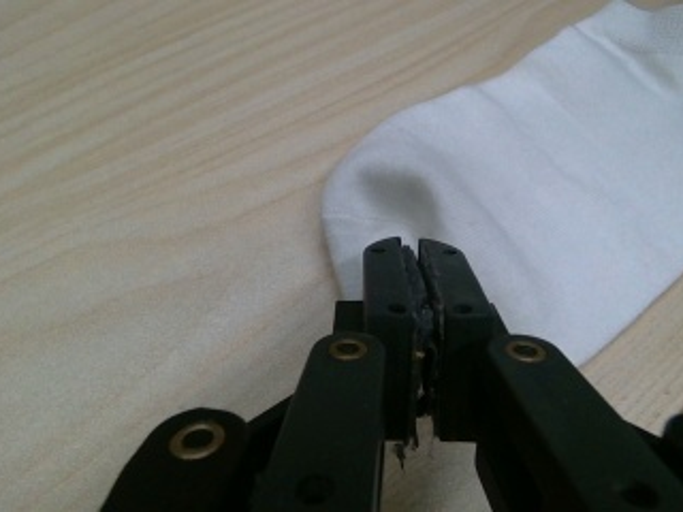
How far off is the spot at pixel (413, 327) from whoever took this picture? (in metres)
0.075 metres

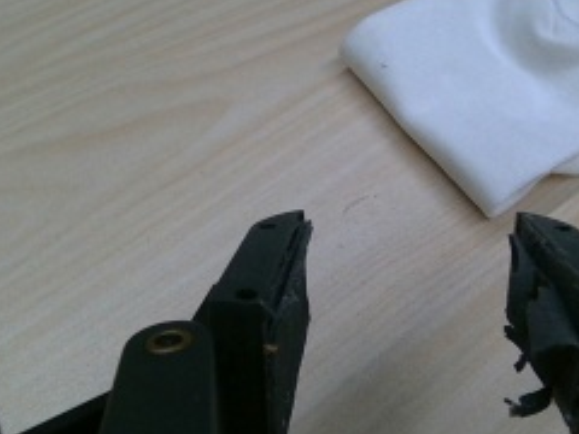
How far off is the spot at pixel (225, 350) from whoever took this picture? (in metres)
0.074 metres

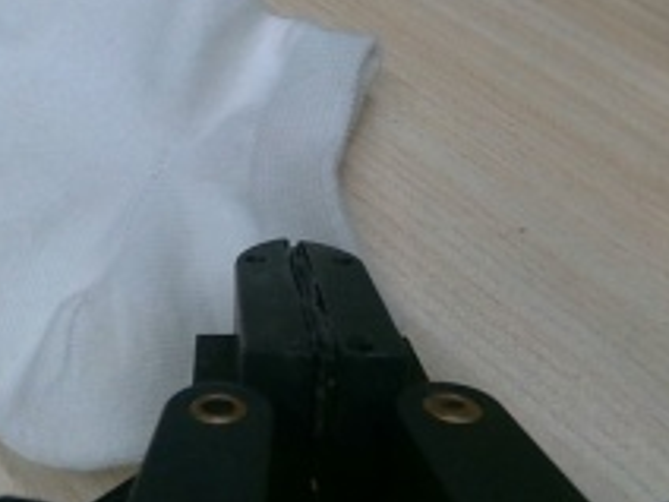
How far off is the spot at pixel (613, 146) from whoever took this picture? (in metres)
0.136 metres

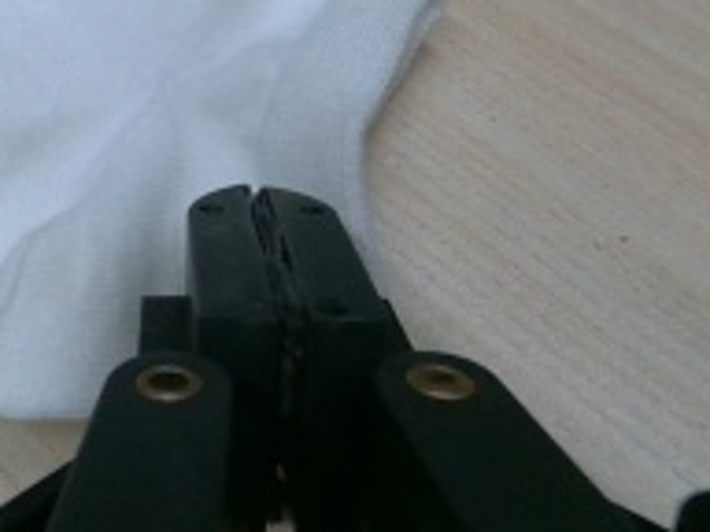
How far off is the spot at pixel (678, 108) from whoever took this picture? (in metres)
0.136 metres

